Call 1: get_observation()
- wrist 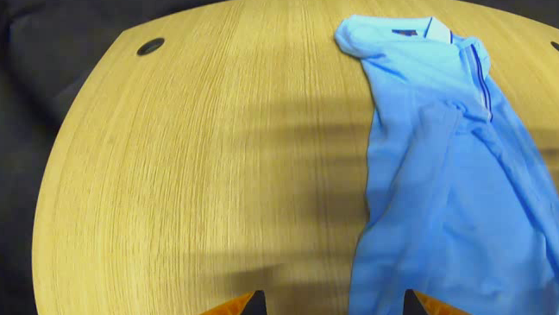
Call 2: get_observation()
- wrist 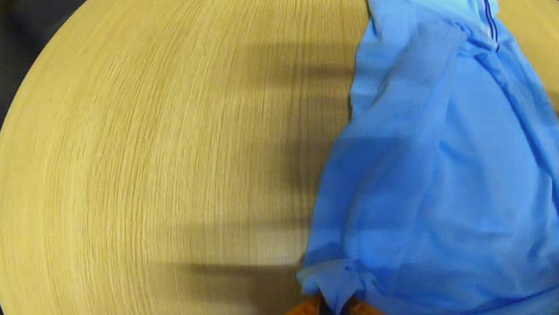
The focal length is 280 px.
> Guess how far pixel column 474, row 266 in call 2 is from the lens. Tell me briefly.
14.3cm from the camera.
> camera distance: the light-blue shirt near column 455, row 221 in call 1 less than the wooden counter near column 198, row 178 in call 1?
Yes
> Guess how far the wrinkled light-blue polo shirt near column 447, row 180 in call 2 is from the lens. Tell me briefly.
17.1cm or so.
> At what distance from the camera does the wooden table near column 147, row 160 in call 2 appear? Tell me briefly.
20.6cm or so.
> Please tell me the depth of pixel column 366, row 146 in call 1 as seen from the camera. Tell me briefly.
27.6cm.
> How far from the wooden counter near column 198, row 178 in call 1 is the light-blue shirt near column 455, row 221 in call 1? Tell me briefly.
Estimated: 26.4cm.
